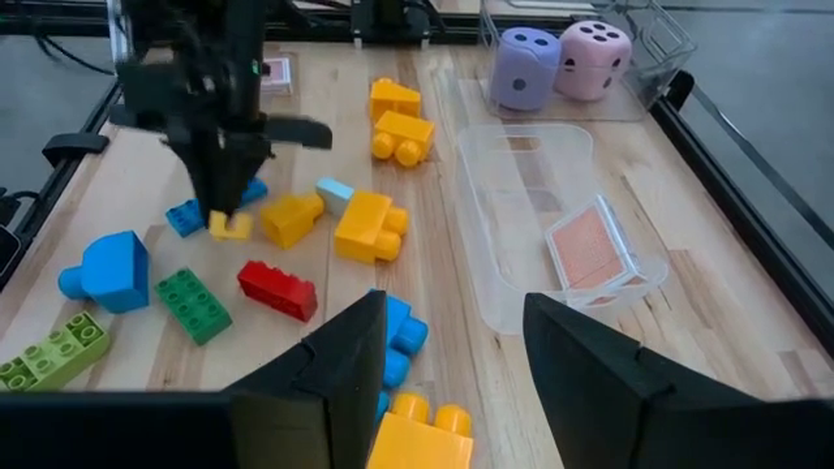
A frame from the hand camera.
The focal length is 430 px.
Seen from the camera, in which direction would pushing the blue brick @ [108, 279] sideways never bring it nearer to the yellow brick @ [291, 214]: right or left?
left
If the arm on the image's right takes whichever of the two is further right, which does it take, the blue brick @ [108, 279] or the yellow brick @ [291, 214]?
the yellow brick
